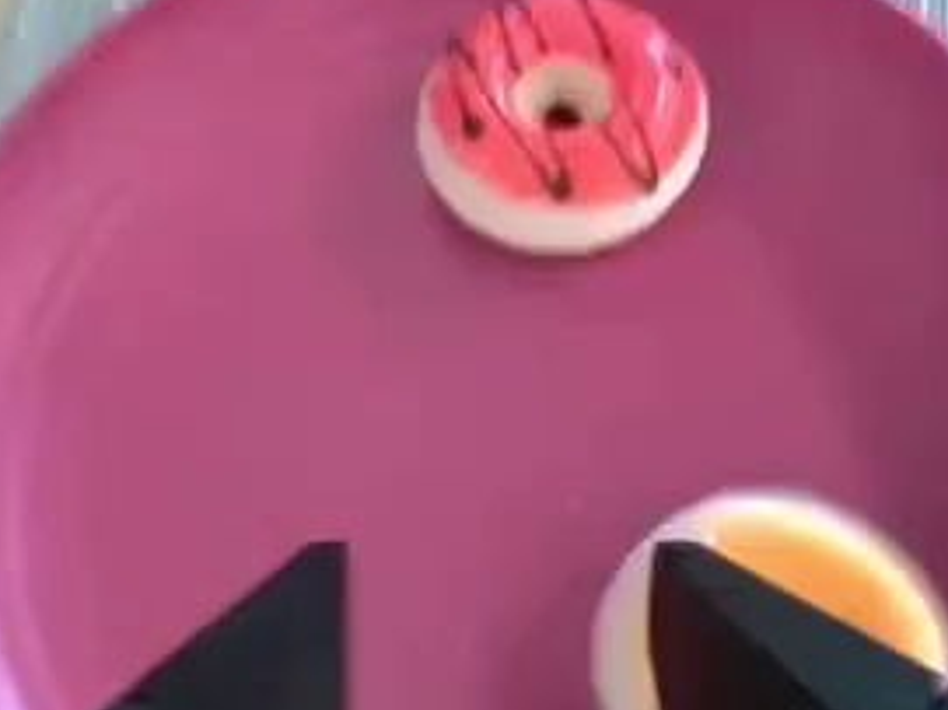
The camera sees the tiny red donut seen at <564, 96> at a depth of 19.9 cm.
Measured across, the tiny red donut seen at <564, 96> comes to 5.0 cm.
